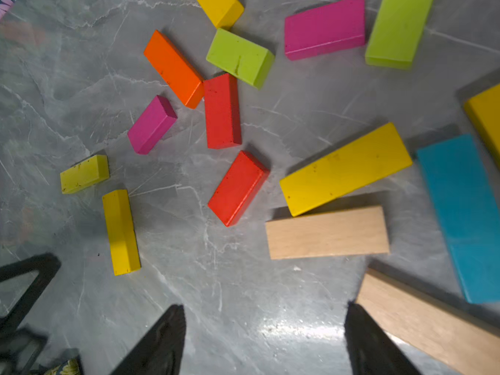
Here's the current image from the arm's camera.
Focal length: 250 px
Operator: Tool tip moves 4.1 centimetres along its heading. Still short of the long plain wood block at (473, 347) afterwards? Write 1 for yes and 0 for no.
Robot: 0
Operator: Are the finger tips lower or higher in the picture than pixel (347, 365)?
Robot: Higher.
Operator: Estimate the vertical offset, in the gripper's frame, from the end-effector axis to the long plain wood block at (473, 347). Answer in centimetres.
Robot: 6.0 centimetres down.
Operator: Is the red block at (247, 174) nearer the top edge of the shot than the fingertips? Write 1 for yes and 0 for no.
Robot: 1.
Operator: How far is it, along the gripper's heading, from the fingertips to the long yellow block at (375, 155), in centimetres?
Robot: 9.6 centimetres.
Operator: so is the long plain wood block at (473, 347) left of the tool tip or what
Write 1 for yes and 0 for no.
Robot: 0
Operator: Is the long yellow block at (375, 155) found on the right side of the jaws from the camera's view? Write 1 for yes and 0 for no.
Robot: 1
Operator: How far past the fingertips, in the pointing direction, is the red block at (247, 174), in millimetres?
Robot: 131 millimetres.
